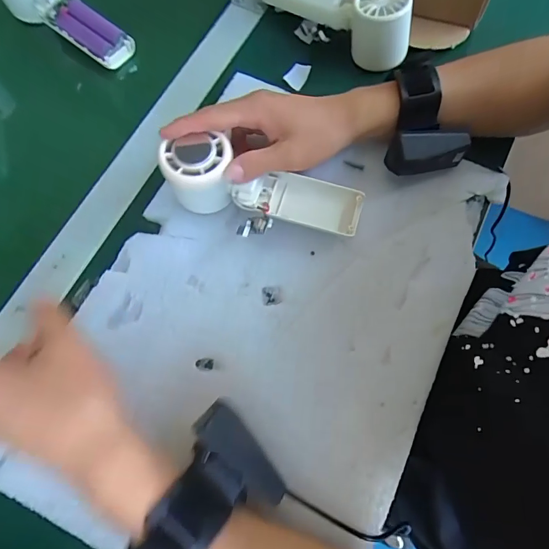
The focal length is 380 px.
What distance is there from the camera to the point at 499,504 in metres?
0.229

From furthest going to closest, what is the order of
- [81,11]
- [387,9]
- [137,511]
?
[81,11]
[387,9]
[137,511]

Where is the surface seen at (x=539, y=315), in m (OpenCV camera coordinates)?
(0.187, 0.030, 0.254)

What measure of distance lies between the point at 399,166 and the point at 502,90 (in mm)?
115

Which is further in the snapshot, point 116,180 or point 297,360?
point 116,180

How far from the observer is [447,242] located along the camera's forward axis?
31.5 cm

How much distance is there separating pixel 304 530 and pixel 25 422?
17.9cm

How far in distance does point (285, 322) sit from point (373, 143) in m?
0.177

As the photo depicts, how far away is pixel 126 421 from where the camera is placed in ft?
0.729

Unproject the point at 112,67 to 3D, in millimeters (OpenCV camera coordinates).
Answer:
(-167, -214, 421)

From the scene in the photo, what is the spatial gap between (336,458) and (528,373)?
0.477ft

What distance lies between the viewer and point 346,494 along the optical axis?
10.35 inches

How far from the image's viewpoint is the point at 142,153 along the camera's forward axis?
1.377ft

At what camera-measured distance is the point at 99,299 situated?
32.8 centimetres

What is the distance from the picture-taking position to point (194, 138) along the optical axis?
30.7cm

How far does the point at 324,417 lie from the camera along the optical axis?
286 mm

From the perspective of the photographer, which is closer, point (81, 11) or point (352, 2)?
point (352, 2)

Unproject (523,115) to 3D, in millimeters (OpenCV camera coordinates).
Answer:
(221, -140, 325)

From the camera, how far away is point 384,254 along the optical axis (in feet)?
1.030

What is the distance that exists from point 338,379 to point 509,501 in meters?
0.132

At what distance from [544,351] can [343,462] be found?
15.9 cm

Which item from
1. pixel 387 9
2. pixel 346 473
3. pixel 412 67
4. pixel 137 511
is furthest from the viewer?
pixel 387 9
